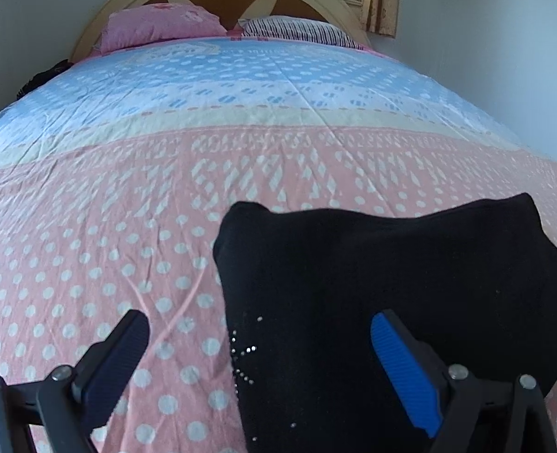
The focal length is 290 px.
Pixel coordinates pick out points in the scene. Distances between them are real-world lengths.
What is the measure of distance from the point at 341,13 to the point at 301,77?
1.395 metres

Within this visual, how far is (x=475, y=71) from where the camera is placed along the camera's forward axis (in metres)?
1.393

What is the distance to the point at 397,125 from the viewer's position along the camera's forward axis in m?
0.406

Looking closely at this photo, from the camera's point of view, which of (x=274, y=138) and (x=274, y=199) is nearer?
(x=274, y=199)

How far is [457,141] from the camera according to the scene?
0.404 metres

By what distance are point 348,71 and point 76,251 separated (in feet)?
2.528

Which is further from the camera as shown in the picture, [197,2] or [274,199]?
[197,2]

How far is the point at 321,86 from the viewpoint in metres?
0.525

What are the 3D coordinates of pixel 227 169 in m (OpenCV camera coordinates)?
(-0.048, -0.054, 0.263)

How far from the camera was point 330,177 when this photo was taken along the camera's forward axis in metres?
0.268

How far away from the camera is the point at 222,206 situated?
0.733ft

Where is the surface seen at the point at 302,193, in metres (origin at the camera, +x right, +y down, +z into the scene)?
(0.021, -0.029, 0.246)

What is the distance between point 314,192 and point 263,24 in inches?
55.07

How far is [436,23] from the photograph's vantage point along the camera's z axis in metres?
1.562

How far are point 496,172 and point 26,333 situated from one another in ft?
1.831

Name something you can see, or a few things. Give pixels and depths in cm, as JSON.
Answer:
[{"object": "black pants", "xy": [387, 288], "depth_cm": 13.1}, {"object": "striped pillow", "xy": [299, 30], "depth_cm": 122.5}, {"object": "pink dotted bedspread", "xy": [81, 251], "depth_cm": 17.3}, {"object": "pink pillow", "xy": [160, 25], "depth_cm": 97.0}]

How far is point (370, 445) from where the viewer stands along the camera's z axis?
8.5 cm
